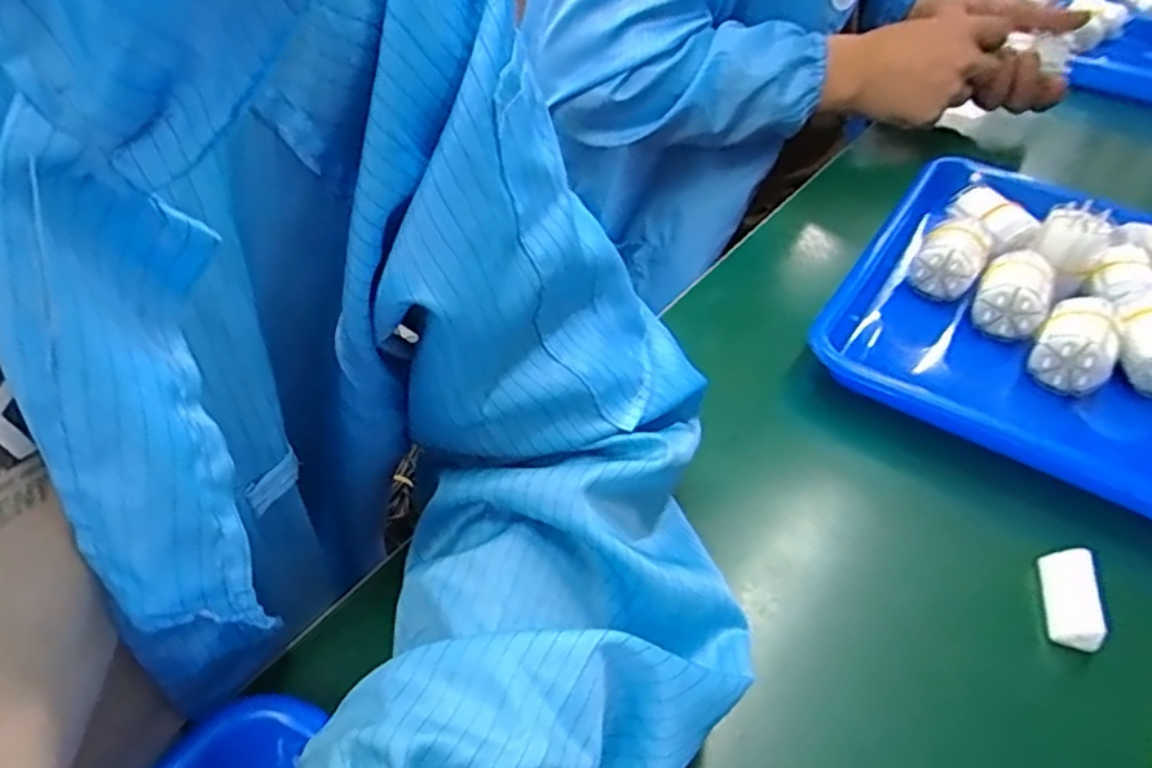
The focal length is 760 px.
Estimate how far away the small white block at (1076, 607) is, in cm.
34.8
